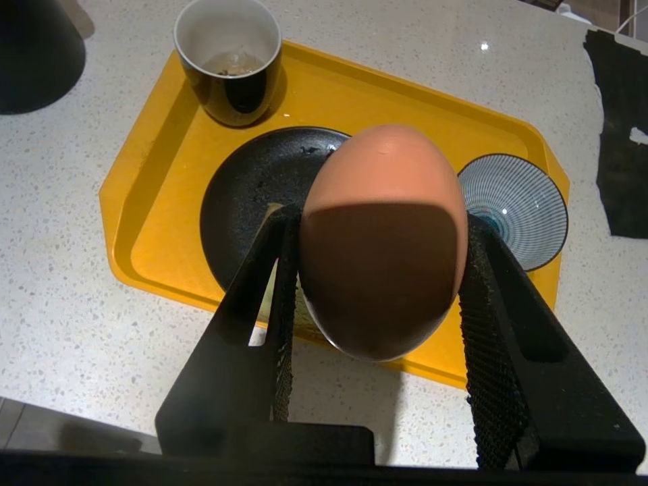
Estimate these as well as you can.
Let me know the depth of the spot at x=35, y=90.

16.2 inches

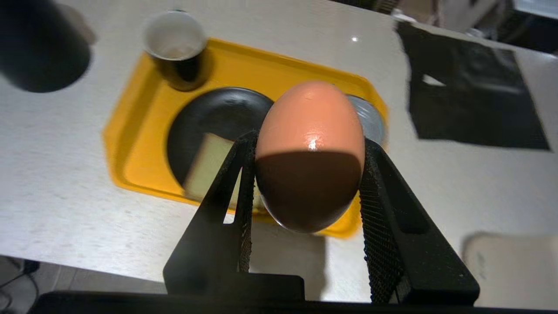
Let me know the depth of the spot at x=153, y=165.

16.5 inches

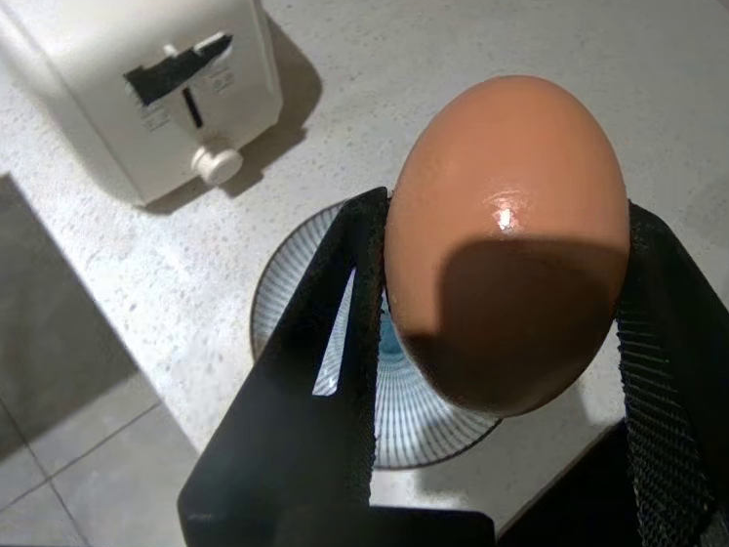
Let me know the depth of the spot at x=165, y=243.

17.0 inches

